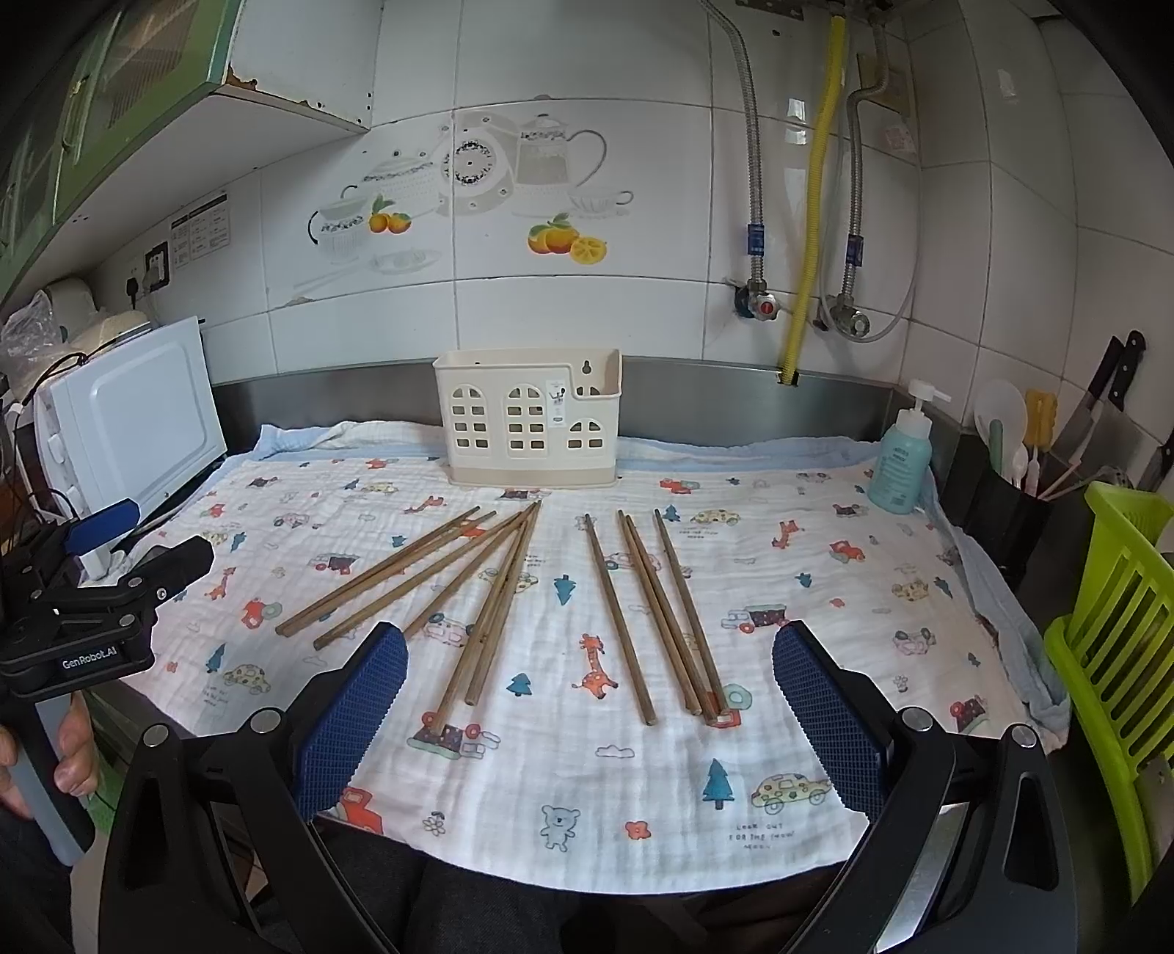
The span of the cream plastic utensil holder at (x=527, y=415) from edge to edge is 18.6 centimeters.
In camera coordinates, the teal soap bottle at (x=902, y=459) has a depth of 43.0 centimeters.
